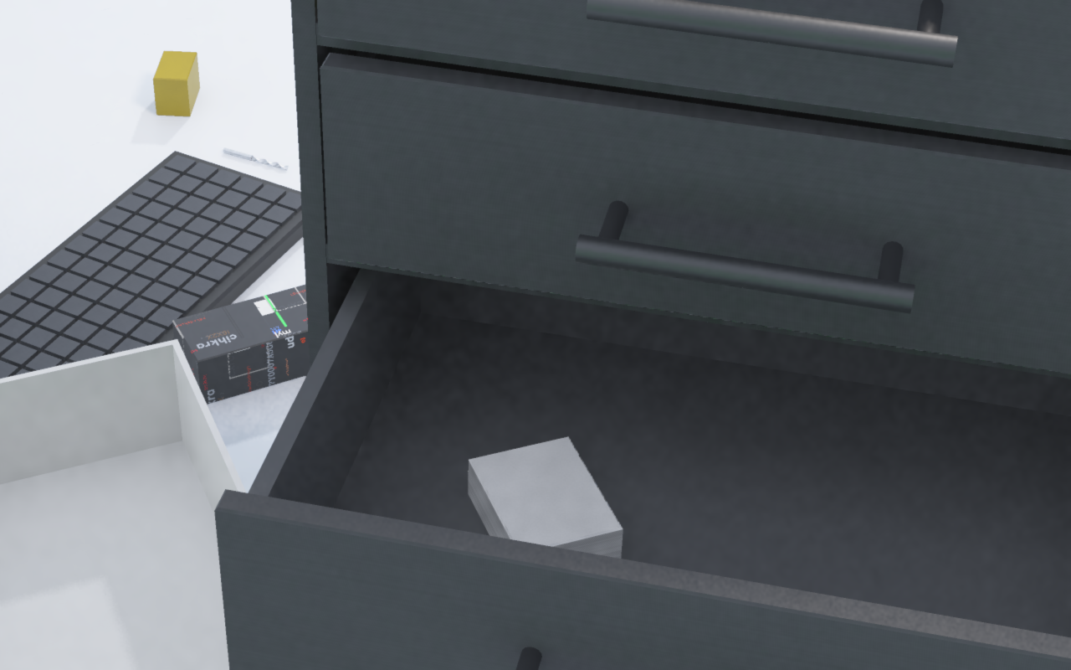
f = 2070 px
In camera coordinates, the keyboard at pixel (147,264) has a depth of 138.0 cm.
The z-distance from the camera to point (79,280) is 136.4 cm.
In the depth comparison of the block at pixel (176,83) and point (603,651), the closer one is point (603,651).
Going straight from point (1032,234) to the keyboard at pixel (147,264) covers 74.7 cm.
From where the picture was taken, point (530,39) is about 77.7 cm away.
